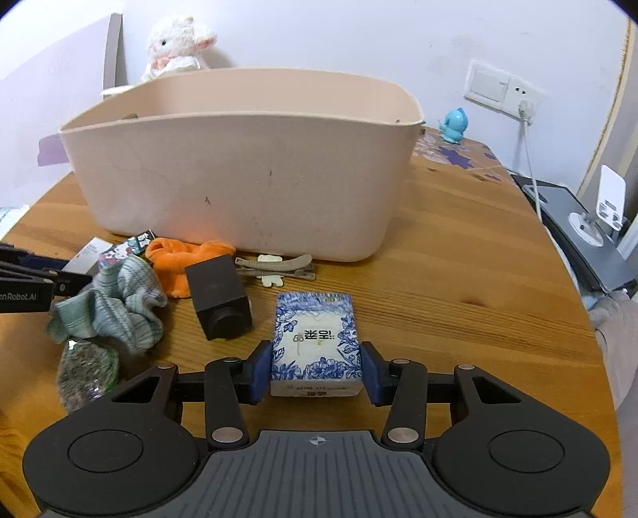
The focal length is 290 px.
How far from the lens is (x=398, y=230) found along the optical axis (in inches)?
10.84

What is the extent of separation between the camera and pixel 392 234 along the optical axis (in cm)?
27.1

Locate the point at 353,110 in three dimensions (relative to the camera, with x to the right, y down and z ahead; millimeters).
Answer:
(42, -196, 304)

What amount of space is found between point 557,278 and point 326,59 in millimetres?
547

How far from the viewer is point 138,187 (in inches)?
7.17

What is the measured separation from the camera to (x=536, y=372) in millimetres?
177

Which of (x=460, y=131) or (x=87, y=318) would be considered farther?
(x=460, y=131)

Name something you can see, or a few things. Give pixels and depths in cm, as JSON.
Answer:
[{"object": "blue-and-white flowered box", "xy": [315, 342], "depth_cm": 14.2}]

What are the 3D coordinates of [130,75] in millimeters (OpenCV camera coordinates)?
(-467, -513, 506)

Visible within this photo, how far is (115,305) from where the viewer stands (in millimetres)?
142

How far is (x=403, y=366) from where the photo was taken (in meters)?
0.095

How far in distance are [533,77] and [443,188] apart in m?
0.425

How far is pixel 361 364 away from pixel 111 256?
0.199m

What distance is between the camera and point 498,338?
19.8 cm

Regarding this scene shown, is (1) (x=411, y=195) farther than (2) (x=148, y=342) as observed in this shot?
Yes

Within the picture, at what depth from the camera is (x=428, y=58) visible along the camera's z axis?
0.433 metres

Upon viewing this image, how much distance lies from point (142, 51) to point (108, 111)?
48.2 centimetres

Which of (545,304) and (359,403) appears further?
(545,304)
